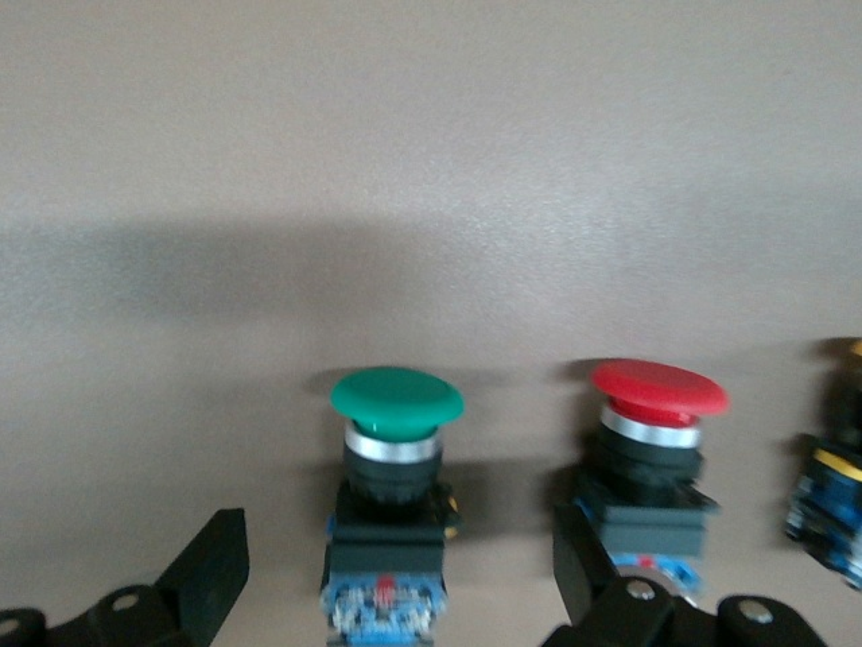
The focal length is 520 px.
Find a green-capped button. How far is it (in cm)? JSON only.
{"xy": [396, 405], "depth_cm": 14.5}
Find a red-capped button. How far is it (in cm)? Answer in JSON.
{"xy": [656, 394], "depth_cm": 14.8}
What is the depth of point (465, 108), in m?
0.161
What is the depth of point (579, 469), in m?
0.174
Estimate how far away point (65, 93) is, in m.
0.152
